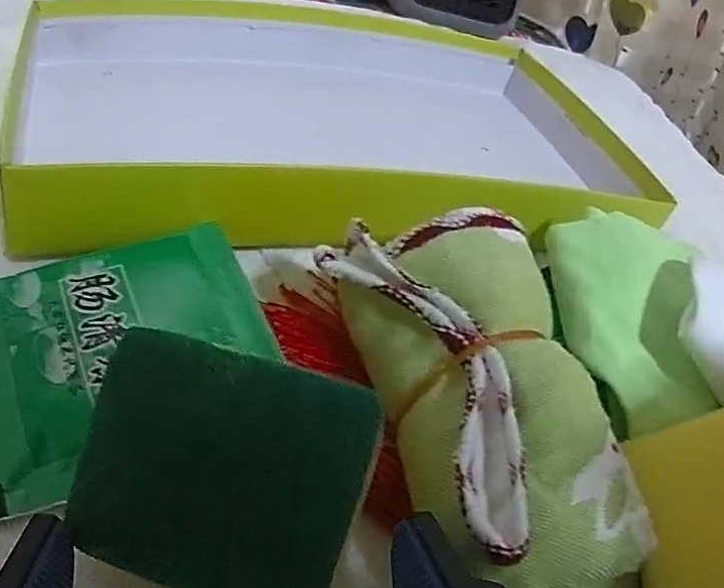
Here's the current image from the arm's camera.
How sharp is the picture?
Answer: The picture is somewhat soft, with fine details smeared.
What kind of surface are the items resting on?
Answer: A whitish surface with some red patterning
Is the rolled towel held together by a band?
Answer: Yes, a thin orange-brown band is wrapped around it.
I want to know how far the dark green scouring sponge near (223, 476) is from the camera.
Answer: 4.1 in
